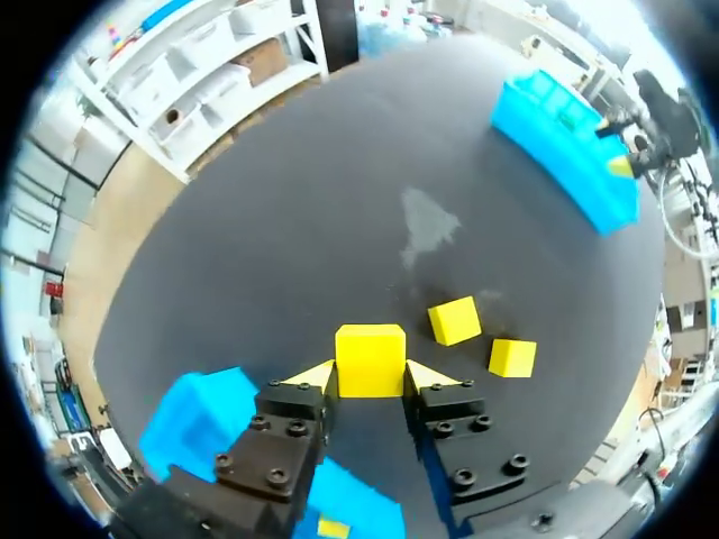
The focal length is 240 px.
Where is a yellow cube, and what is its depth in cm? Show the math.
Position in the image: (371, 359)
Edge pixels: (335, 361), (407, 361)
Span in pixels = 407 − 335 = 72 px
True span ≈ 3.3 cm
Depth = focal length × true span ÷ span in pixels = 240 × 3.3 ÷ 72 = 11.0 cm
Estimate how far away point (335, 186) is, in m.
0.213
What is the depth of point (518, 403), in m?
0.174
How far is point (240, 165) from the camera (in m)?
0.221
